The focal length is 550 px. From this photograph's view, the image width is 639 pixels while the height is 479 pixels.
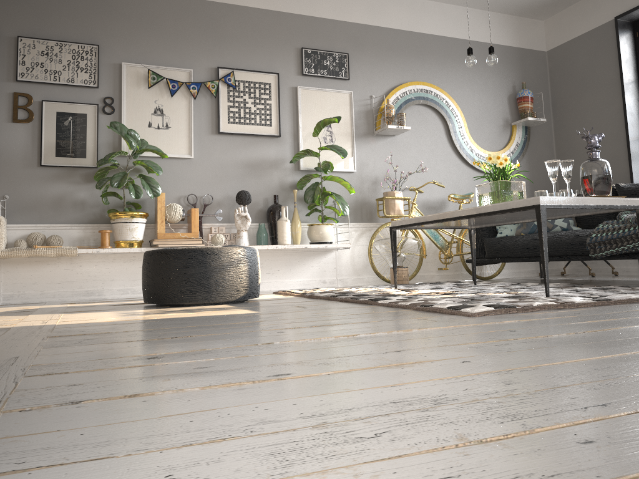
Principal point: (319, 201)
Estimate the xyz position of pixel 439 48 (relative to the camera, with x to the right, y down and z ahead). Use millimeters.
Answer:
(1290, -1649, 5930)

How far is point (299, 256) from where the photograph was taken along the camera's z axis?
16.5ft

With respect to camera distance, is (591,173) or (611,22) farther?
(611,22)

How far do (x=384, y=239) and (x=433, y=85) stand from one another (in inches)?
75.6

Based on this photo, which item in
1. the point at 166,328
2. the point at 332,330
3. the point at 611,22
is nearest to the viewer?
the point at 332,330

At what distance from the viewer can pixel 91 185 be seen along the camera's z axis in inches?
174

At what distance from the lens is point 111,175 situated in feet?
14.8

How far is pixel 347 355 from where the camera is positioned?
1303mm

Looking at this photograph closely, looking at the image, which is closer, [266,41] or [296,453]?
[296,453]

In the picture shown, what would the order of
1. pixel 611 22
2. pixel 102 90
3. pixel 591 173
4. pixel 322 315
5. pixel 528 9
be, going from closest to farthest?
pixel 322 315
pixel 591 173
pixel 102 90
pixel 611 22
pixel 528 9

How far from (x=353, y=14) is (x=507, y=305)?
4126mm

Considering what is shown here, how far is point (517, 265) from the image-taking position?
5.99 m

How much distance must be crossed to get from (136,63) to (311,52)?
64.0 inches

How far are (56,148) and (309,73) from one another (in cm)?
233

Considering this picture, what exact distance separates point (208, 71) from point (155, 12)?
661mm

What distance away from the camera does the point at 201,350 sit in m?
1.46

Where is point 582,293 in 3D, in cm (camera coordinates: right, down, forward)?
(138, 48, 289)

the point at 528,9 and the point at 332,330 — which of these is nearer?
the point at 332,330

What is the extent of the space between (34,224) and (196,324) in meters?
2.73

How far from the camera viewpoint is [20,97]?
14.1 feet

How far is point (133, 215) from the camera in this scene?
421 cm

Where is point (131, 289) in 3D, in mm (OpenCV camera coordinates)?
(-1509, 703, 4444)

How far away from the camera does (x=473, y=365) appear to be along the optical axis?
3.69 feet
